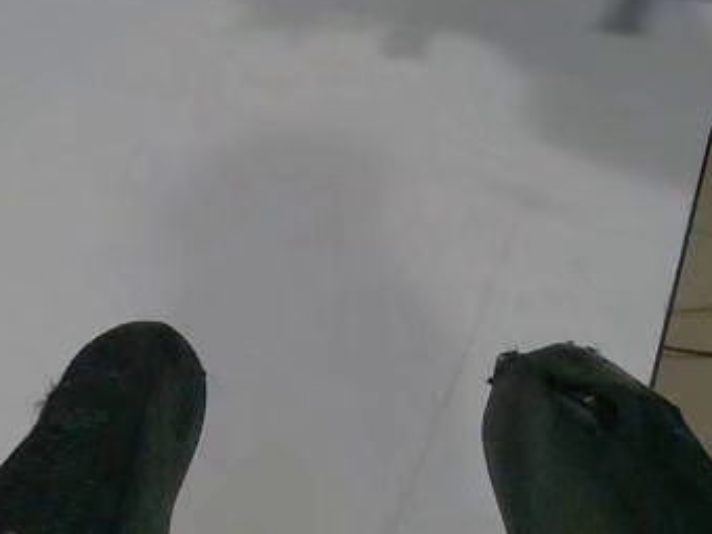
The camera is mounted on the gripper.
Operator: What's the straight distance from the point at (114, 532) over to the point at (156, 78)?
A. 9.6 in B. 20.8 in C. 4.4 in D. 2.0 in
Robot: A. 9.6 in
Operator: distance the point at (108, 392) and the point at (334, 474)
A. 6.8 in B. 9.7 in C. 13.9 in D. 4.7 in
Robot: D. 4.7 in
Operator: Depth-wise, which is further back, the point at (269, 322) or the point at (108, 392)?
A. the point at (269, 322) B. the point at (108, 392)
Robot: A. the point at (269, 322)
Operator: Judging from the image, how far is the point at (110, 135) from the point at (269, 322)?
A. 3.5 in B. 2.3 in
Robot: A. 3.5 in
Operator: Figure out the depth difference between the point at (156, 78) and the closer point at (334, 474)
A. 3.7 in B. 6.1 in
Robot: A. 3.7 in
